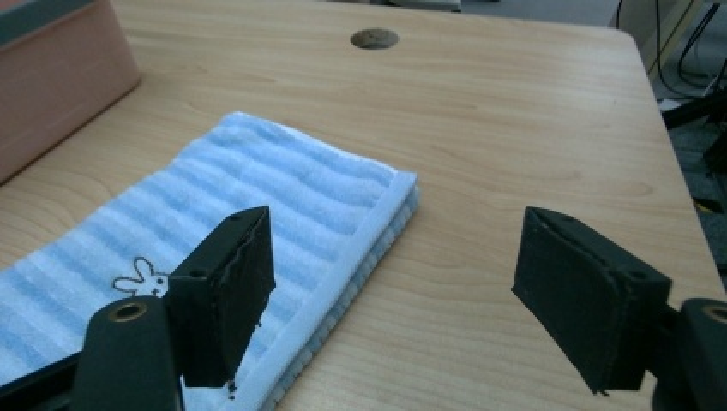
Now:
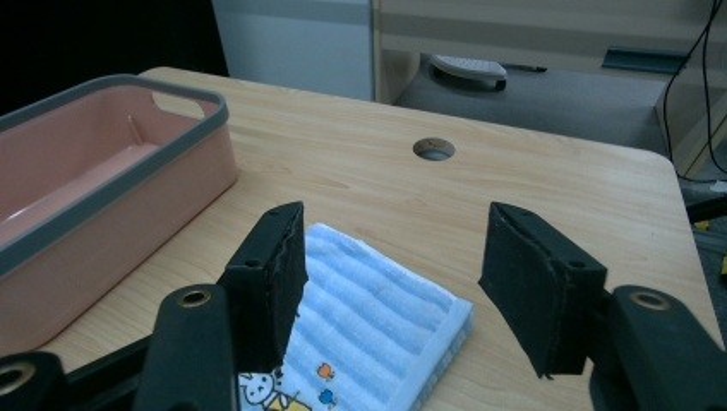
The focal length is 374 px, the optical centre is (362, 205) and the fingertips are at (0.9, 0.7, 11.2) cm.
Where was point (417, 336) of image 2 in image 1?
[352, 215]
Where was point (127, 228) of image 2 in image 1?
out of view
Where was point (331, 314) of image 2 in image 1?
[247, 203]
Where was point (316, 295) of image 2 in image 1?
[228, 186]
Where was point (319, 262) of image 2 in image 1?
[234, 152]
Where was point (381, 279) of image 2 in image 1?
[309, 163]
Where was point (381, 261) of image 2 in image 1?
[309, 143]
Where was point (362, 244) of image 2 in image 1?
[286, 127]
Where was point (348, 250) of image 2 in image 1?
[269, 136]
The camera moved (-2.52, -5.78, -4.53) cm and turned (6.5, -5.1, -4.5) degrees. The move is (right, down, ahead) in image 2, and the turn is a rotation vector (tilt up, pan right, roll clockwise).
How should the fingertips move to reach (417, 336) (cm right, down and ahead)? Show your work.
Same point in image 1: (352, 215)
Lens distortion: small
With the camera's turn undone = (352, 215) rotated by (-6.5, 5.1, 4.5) degrees = (383, 258)
Parallax in y = 258 - 336 = -78 px
Pixels from centre = 258 - 205 = 53 px
Depth = (focal length * move down - pixels from centre * move ahead) / parallax = (374 * (-5.78) - 53 * (-4.53)) / (-78) = (-2161.72 - (-240.09)) / (-78) = -1921.63 / (-78) = 24.6 cm
Right of the camera = (x - centre x) * depth / focal length = (417 - 362) * 24.6 / 374 = 3.6 cm
Down from the camera = (y - centre y) * depth / focal length = (336 - 205) * 24.6 / 374 = 8.6 cm
Offset = (right, down, depth) - fingertips = (3.6, 8.6, 24.6) - (0.9, 0.7, 11.2) = (2.7, 7.9, 13.4) cm
If I closed now, would that point be between the fingertips? no
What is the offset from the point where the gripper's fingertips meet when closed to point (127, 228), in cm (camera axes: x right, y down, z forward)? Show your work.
Same point in image 1: out of view, so can't triangulate
Estimated depth: about 29.6 cm
Right of the camera: about -18.8 cm
Down from the camera: about 1.9 cm
Offset = (right, down, depth) - fingertips = (-18.8, 1.9, 29.6) - (0.9, 0.7, 11.2) = (-19.7, 1.2, 18.4) cm
If I closed now, would that point be between the fingertips? no
